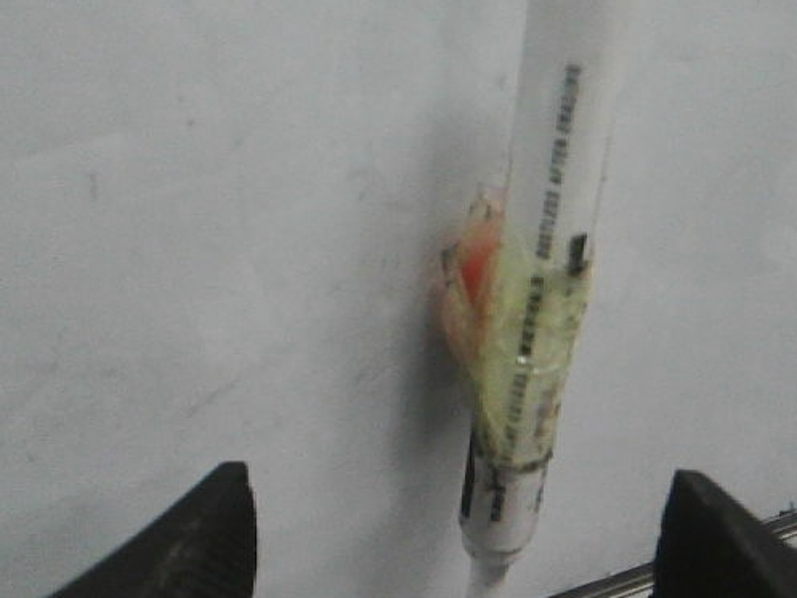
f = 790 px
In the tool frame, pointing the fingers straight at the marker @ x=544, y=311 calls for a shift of 0.014 m right and 0.025 m up.
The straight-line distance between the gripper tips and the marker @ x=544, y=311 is 0.035 m.
